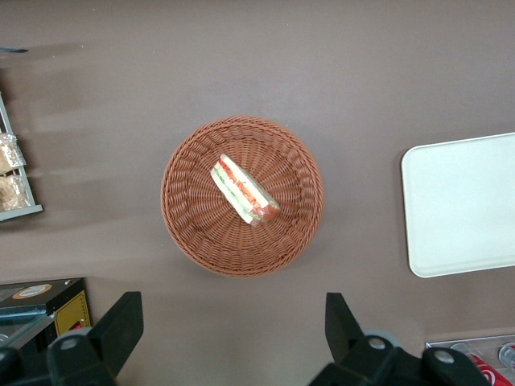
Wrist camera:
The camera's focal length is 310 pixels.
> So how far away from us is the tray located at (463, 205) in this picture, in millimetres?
The camera is 614 millimetres from the tray located at (463, 205).
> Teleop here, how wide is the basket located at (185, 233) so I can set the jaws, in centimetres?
29.2 centimetres, roughly.
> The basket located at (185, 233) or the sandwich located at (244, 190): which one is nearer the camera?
Looks like the sandwich.
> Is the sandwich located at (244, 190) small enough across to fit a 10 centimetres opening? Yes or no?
Yes
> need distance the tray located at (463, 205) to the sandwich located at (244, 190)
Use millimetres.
roughly 441 millimetres
